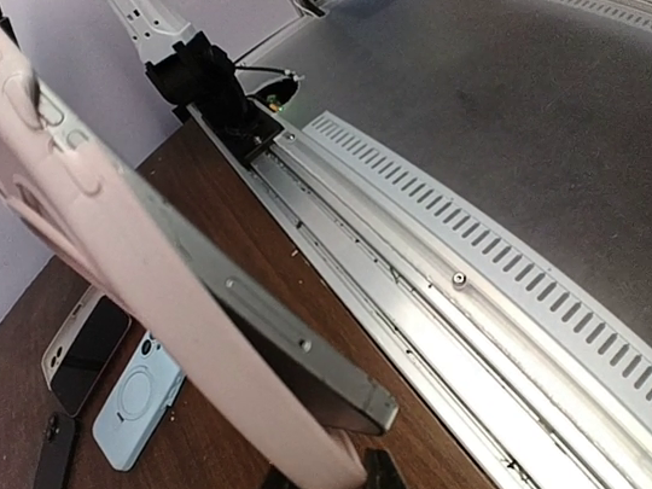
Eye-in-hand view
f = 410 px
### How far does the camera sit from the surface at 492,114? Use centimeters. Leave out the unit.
35.3

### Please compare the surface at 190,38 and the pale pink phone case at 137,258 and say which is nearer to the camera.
pale pink phone case at 137,258

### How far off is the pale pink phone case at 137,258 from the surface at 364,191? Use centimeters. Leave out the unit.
32.4

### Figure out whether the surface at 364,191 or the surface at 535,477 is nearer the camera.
surface at 535,477

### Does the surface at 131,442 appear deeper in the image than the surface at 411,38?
no

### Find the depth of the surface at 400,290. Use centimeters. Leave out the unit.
29.9

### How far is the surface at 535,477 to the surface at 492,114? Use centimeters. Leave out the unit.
31.0

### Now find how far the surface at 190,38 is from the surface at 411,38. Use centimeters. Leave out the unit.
28.3

